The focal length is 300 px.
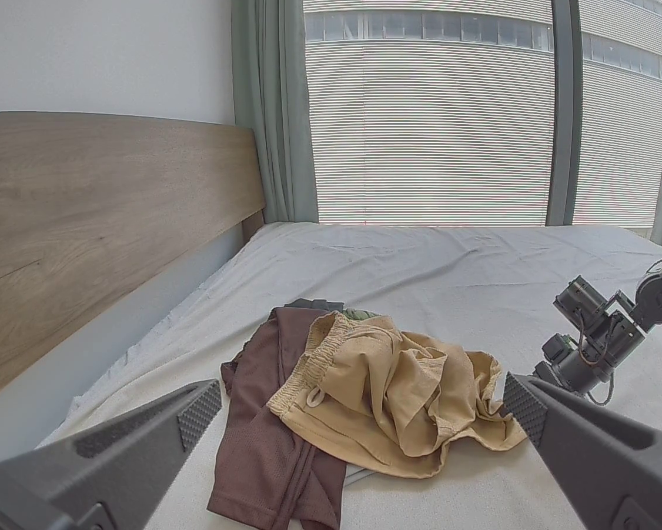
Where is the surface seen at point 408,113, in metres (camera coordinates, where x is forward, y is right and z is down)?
(1.358, 0.377, -0.743)

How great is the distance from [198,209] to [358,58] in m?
1.064

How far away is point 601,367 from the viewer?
0.288m

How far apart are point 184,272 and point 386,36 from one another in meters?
1.382

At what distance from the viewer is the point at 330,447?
1.196 feet

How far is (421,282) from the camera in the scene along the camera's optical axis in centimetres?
85.6

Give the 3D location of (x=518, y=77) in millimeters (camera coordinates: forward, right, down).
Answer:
(1231, 976, -966)

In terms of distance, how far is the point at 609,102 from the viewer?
3.654 feet

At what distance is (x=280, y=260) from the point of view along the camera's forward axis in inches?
41.64

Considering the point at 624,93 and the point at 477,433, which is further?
the point at 624,93

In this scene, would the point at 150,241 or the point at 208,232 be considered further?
the point at 208,232

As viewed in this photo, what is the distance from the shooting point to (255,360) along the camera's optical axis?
513mm

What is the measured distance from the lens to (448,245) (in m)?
1.145

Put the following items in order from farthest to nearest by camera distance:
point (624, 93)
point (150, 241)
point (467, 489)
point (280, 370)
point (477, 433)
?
point (624, 93)
point (150, 241)
point (280, 370)
point (477, 433)
point (467, 489)

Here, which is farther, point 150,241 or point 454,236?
point 454,236

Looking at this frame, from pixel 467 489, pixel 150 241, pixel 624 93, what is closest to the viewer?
pixel 467 489

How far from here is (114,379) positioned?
490 millimetres

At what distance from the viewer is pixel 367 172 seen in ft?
4.844

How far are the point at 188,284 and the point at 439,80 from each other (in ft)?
4.668

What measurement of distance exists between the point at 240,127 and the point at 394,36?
2.874ft

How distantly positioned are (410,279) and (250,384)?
0.560 metres

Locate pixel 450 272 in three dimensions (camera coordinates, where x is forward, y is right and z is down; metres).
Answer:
(0.912, 0.371, 0.028)

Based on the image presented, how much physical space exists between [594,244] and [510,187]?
21.74 inches
